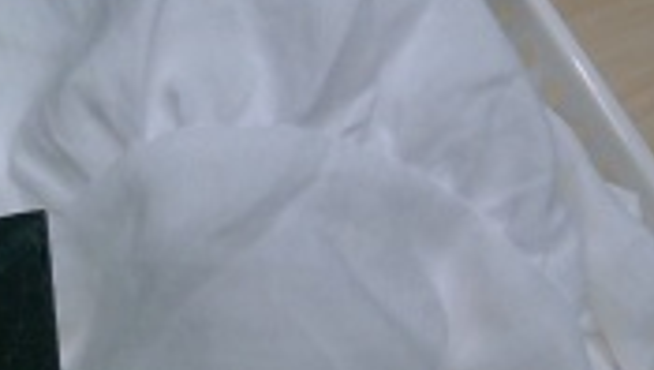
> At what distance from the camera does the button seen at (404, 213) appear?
no button in this image
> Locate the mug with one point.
can't see any mug
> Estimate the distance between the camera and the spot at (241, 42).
176 millimeters
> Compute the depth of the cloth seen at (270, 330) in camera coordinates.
152 millimeters
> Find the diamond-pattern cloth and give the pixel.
not visible
